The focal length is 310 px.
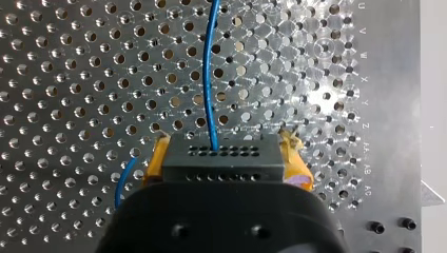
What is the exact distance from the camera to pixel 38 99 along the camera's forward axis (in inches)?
10.49

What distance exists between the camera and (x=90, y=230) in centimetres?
28.7

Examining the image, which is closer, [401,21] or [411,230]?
[401,21]

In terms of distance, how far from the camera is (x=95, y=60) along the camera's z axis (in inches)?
10.47

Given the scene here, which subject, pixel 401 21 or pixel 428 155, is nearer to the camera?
pixel 401 21

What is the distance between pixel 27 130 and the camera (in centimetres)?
27.3

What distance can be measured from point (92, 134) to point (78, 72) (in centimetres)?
5.3

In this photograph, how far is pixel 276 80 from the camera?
0.897 feet

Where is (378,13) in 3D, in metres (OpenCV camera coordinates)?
(0.130, -0.097, 0.264)

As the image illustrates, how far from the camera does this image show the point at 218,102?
0.891 ft

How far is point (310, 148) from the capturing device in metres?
0.280

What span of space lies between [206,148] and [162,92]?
0.561ft

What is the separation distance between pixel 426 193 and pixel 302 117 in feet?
0.498

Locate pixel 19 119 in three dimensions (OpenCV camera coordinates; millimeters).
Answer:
(-172, -9, 269)

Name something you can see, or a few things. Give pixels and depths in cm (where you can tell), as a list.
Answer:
- shiny perforated table (79,79): 26.5 cm
- thin blue cable (208,68)

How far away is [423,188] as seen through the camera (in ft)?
1.007

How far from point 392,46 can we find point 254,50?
117 millimetres

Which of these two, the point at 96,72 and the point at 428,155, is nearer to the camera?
the point at 96,72
